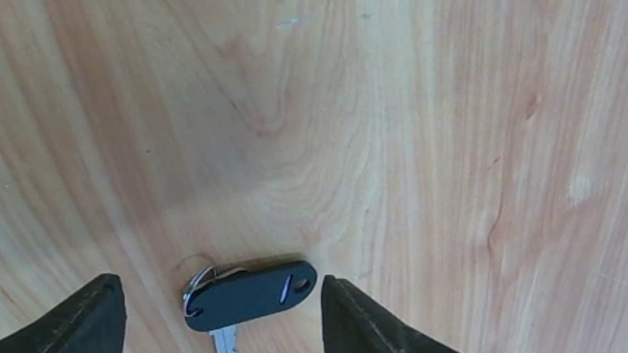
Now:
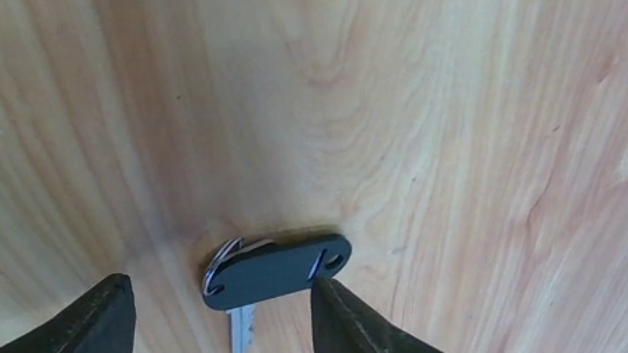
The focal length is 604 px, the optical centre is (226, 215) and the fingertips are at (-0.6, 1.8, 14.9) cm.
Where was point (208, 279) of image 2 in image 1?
[186, 302]
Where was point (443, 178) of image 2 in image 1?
[395, 208]
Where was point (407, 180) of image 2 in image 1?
[361, 211]
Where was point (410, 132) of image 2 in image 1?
[356, 169]
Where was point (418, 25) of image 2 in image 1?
[346, 82]
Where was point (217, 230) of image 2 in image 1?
[193, 260]
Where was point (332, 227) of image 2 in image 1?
[298, 255]
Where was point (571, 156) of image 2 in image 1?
[517, 184]
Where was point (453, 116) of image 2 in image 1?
[394, 155]
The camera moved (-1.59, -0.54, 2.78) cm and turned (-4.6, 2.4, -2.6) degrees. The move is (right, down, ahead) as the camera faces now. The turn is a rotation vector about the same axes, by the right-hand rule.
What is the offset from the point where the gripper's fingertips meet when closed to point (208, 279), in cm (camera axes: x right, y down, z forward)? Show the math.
Same point in image 1: (186, 302)
Lens distortion: small
With the camera's turn undone = (186, 302) rotated by (4.6, -2.4, 2.6) degrees = (158, 251)
Disparity in x = 158 - 208 = -50 px
Pixels from centre = 158 - 226 = -68 px
Depth = (focal length × move right - pixels from centre × move ahead) / disparity = (604 × (-1.59) - (-68) × 2.78) / (-50) = (-960.36 - (-189.04)) / (-50) = -771.32 / (-50) = 15.4 cm
Right of the camera = (x - centre x) × depth / focal length = (208 - 226) × 15.4 / 604 = -0.5 cm
Down from the camera = (y - centre y) × depth / focal length = (279 - 215) × 15.4 / 604 = 1.6 cm
Offset = (right, down, depth) - fingertips = (-0.5, 1.6, 15.4) - (-0.6, 1.8, 14.9) = (0.1, -0.2, 0.5) cm
Is that point where the fingertips would close? yes
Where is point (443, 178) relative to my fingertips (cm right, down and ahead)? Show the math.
Same point in image 1: (395, 208)
Lens distortion: small
With the camera's turn undone = (395, 208) rotated by (4.6, -2.4, 2.6) degrees = (370, 167)
Disparity in x = 370 - 443 = -73 px
Pixels from centre = 370 - 226 = 144 px
Depth = (focal length × move right - pixels from centre × move ahead) / disparity = (604 × (-1.59) - 144 × 2.78) / (-73) = (-960.36 - 400.32) / (-73) = -1360.68 / (-73) = 18.6 cm
Right of the camera = (x - centre x) × depth / focal length = (443 - 226) × 18.6 / 604 = 6.7 cm
Down from the camera = (y - centre y) × depth / focal length = (178 - 215) × 18.6 / 604 = -1.1 cm
Offset = (right, down, depth) - fingertips = (6.7, -1.1, 18.6) - (-0.6, 1.8, 14.9) = (7.3, -2.9, 3.7) cm
Is that point where the fingertips would close? no
